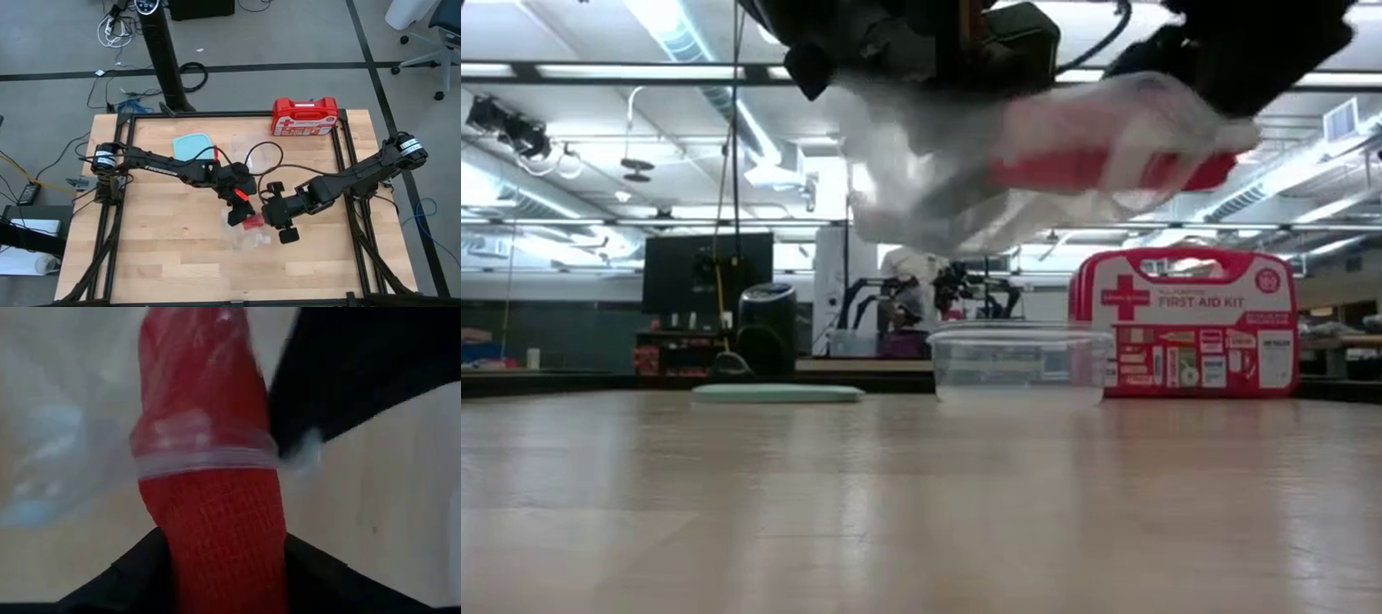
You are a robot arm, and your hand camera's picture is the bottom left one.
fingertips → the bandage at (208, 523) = 0.024 m
